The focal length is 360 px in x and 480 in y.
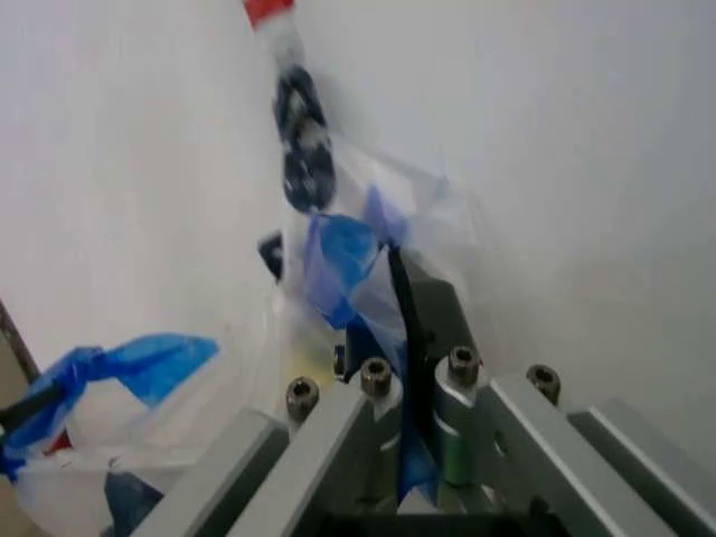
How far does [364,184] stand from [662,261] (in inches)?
11.03

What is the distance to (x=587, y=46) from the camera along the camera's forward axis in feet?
0.973

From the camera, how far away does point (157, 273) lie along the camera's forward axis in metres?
0.559

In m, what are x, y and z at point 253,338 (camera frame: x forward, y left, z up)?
(0.526, 0.145, -0.074)

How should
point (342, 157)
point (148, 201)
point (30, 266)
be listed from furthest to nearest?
point (30, 266) > point (148, 201) > point (342, 157)

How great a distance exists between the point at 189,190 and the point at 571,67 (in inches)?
17.82

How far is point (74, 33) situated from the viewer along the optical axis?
0.482m

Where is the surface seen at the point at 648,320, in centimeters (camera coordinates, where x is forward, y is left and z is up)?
(33.5, -27.6, -3.5)

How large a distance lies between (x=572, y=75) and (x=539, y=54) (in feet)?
0.099

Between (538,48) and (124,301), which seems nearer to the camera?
(538,48)

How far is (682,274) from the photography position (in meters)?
0.315

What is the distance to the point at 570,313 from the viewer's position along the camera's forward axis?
1.175ft

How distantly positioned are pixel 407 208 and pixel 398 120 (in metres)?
0.068

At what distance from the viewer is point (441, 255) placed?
0.363 metres

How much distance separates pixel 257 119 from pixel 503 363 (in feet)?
1.131

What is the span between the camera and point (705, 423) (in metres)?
0.341

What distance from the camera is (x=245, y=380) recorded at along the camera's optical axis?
0.546 metres

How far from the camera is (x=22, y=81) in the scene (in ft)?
1.764

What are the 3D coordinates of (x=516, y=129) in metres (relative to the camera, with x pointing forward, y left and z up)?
(0.332, -0.150, 0.098)

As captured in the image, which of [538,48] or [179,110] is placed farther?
[179,110]

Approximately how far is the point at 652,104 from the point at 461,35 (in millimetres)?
162

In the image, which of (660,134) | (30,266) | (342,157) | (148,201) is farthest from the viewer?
(30,266)

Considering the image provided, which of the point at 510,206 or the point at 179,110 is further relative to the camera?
the point at 179,110
